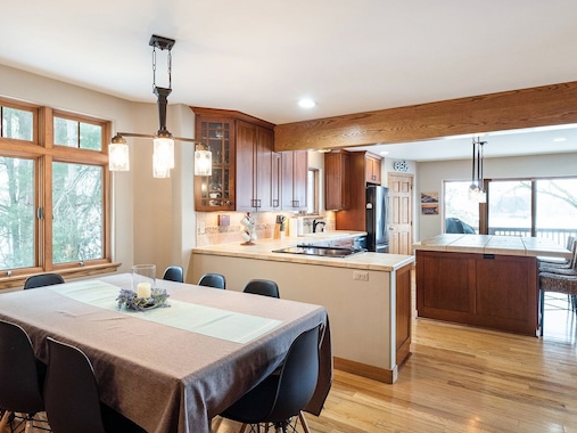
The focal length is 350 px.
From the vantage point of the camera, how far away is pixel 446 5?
182cm

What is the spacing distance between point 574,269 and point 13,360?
5110 mm

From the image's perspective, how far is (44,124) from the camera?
9.94ft

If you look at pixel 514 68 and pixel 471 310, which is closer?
pixel 514 68

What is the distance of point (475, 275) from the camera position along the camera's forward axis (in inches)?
158

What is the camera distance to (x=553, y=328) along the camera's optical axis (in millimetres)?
3988

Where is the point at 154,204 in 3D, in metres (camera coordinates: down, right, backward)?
(-0.13, -1.44, -3.76)

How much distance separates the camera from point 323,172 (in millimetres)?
6180

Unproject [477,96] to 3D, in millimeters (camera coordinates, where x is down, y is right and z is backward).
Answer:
(-1107, 1741, -3226)

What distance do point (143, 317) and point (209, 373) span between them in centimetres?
76

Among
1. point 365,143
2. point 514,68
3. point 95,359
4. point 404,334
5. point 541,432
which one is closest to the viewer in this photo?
point 95,359

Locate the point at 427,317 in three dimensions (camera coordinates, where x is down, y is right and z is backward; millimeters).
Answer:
(1234, 1704, -4316)

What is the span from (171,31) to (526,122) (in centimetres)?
295

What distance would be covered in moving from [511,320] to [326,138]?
113 inches

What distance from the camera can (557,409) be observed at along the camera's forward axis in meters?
2.40

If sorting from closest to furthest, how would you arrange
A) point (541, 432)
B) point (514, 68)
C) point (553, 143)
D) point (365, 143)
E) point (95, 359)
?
point (95, 359)
point (541, 432)
point (514, 68)
point (365, 143)
point (553, 143)

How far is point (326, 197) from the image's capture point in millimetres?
6192

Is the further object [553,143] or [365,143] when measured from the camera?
[553,143]

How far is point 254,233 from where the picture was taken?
4375 mm

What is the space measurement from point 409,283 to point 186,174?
2.50m

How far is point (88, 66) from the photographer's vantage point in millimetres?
2702

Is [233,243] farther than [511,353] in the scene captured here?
Yes

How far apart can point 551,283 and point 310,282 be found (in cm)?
262
